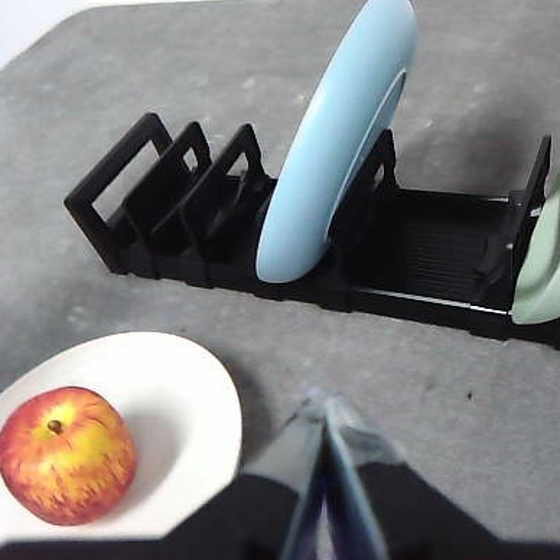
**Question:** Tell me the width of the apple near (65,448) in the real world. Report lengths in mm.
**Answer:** 79 mm

